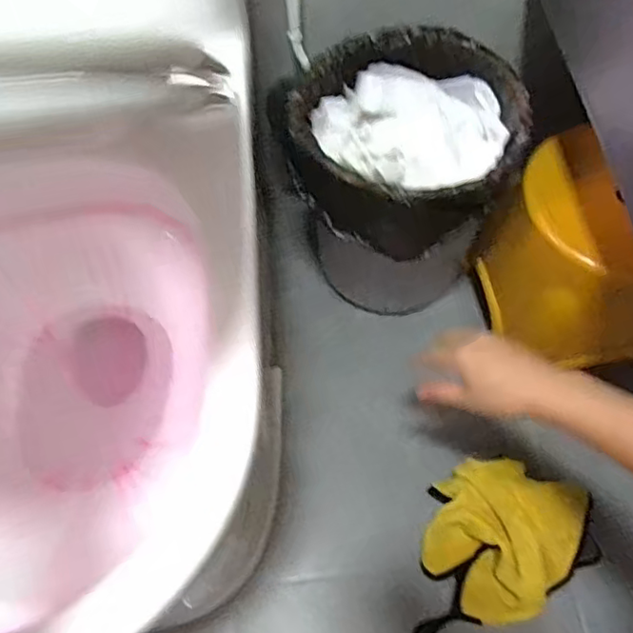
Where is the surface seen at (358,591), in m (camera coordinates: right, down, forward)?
(0.051, 0.334, 0.707)

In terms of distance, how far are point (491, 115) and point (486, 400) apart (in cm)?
37.4

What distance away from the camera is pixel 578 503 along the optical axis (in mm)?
690

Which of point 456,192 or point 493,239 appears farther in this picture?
point 493,239

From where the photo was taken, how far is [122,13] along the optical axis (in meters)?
0.519

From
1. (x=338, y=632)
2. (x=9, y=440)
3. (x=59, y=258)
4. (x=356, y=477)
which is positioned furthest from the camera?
(x=356, y=477)

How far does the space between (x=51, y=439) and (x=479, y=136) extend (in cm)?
58.3

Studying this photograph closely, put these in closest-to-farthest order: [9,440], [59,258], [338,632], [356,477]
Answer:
[9,440]
[59,258]
[338,632]
[356,477]

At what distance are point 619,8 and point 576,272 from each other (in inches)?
10.22

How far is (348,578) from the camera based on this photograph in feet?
2.339

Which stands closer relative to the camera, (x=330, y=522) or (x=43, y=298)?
(x=43, y=298)

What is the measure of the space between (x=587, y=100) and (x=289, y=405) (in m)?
0.496

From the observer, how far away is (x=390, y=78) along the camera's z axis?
0.721 meters

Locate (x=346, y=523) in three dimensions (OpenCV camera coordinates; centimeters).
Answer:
(3.7, 26.2, 74.2)

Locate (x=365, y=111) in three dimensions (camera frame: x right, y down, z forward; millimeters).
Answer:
(59, -249, 731)

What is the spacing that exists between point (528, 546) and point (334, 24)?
64.2 centimetres

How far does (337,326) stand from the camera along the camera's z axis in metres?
0.839

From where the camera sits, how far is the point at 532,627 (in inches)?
25.95

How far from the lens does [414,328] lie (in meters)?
0.859

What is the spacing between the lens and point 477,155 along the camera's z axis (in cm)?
70.7

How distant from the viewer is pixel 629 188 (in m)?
0.541

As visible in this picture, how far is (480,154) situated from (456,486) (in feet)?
1.294

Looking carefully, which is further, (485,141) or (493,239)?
(493,239)
